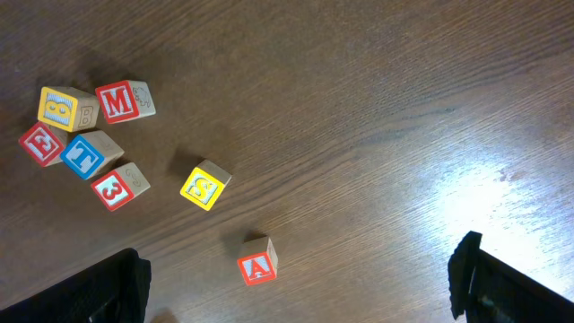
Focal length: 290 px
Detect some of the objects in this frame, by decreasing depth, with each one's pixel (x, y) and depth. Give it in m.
- red letter block: [257, 263], 0.272 m
- yellow letter block: [206, 182], 0.255 m
- blue letter block: [82, 157], 0.253 m
- red letter block: [45, 143], 0.251 m
- yellow letter block: [67, 109], 0.243 m
- red letter block: [122, 100], 0.241 m

